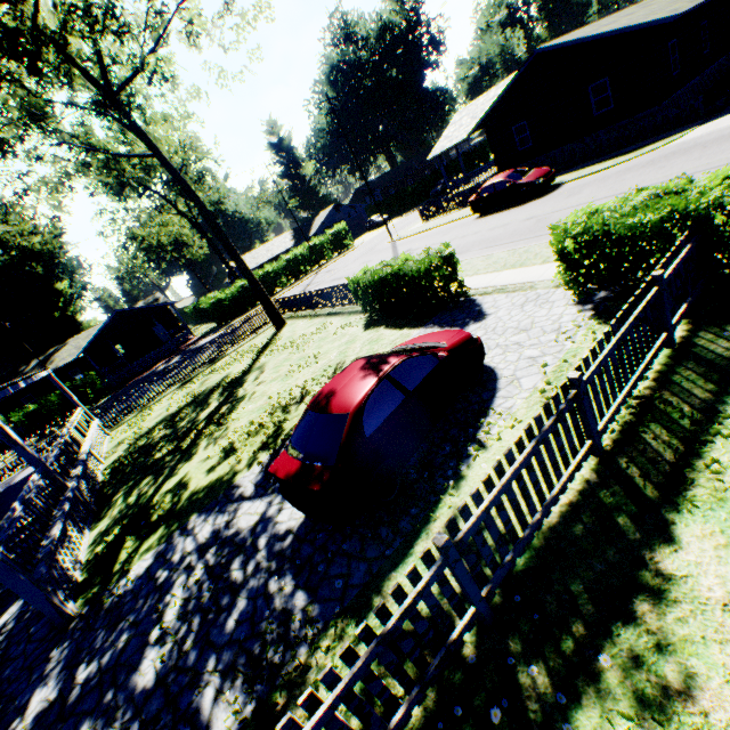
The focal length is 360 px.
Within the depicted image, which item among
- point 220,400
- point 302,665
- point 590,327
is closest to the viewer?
point 302,665

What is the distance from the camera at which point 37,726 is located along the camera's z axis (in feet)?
17.5

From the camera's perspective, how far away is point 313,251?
136 ft

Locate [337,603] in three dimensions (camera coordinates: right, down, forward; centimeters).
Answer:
(-36, 308, 471)

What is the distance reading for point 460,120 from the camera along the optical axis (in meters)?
30.7

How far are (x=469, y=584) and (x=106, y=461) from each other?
17.4 metres

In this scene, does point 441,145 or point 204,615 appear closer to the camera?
point 204,615

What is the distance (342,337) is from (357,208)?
162 feet

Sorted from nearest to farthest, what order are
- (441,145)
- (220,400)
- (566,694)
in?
(566,694)
(220,400)
(441,145)

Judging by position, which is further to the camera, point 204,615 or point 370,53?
point 370,53

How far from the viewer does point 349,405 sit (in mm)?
5703

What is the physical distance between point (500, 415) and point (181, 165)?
71.6 ft

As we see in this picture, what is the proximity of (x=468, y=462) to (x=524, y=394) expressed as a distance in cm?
174

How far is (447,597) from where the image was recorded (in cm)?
345

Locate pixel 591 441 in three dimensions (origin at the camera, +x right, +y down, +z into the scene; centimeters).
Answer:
(287, 97, 462)

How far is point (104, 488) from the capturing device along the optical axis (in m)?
12.8

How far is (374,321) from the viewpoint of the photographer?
14539 millimetres

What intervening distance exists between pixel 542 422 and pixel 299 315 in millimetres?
20702

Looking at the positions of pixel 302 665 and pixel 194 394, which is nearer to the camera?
pixel 302 665

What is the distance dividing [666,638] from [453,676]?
1.86 meters

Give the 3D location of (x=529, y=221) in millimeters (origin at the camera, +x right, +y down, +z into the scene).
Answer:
(7274, -6318, 16109)

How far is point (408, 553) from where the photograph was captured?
4.84 metres

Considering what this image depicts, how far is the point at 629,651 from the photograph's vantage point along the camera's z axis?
305cm
